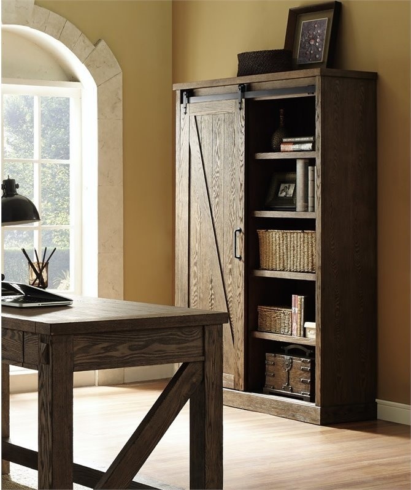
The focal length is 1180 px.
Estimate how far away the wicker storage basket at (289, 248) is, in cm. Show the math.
Endpoints: (258, 251), (315, 251)
True size ≈ 37.2 cm
Apparent size = 315 - 258 = 57 px
Distance from the camera = focal length · true size / apparent size = 1180 · 37.2 / 57 = 770.1 cm
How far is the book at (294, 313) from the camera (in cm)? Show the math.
Endpoints: (294, 294), (294, 336)
True size ≈ 27.0 cm
Apparent size = 336 - 294 = 42 px
Distance from the camera = focal length · true size / apparent size = 1180 · 27.0 / 42 = 758.6 cm
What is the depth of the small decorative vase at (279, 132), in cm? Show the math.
Endpoints: (283, 109), (272, 150)
True size ≈ 28.5 cm
Apparent size = √((283 - 272)² + (150 - 109)²) = 42 px
Distance from the camera = focal length · true size / apparent size = 1180 · 28.5 / 42 = 800.7 cm
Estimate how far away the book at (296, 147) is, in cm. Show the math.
Endpoints: (280, 147), (313, 146)
True size ≈ 21.2 cm
Apparent size = √((313 - 280)² + (147 - 146)²) = 33 px
Distance from the camera = focal length · true size / apparent size = 1180 · 21.2 / 33 = 758.1 cm
